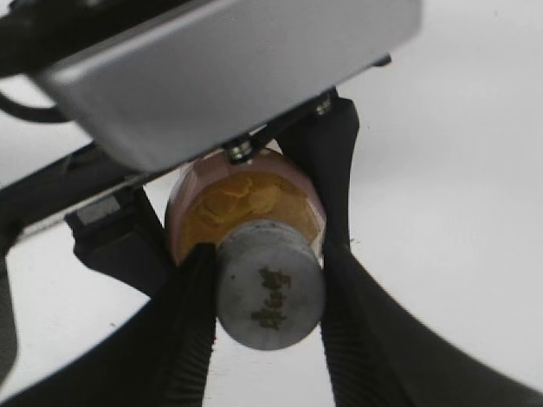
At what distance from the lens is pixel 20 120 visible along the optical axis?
0.282 meters

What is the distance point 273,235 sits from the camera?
4.48 inches

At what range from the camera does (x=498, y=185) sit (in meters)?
0.369

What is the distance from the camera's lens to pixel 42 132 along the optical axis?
28.5cm

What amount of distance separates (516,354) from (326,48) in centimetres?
45.8

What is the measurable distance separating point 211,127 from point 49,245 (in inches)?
10.83

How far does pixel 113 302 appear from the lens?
326 mm

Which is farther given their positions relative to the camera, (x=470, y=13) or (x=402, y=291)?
(x=402, y=291)

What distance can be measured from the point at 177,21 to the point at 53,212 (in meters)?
0.097

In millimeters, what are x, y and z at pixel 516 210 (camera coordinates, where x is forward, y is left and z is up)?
(380, -218, -6)

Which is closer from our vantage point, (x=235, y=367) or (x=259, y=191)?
(x=259, y=191)

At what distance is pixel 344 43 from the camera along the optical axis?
0.076m

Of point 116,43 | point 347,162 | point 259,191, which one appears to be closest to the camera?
point 116,43

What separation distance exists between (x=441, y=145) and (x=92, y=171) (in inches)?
11.48

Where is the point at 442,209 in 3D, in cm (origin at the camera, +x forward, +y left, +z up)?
(36.4, -14.6, -0.5)

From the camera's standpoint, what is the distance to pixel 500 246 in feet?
1.272

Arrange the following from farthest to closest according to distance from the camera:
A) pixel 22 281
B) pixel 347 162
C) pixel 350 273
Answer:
1. pixel 22 281
2. pixel 347 162
3. pixel 350 273

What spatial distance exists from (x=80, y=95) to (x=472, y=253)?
1.264 feet

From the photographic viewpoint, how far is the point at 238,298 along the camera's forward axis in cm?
11.2

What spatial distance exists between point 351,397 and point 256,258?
0.040 metres

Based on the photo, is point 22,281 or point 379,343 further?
point 22,281

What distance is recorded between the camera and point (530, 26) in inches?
13.09

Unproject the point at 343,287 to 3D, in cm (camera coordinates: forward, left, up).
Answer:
(9.3, -1.6, -1.8)
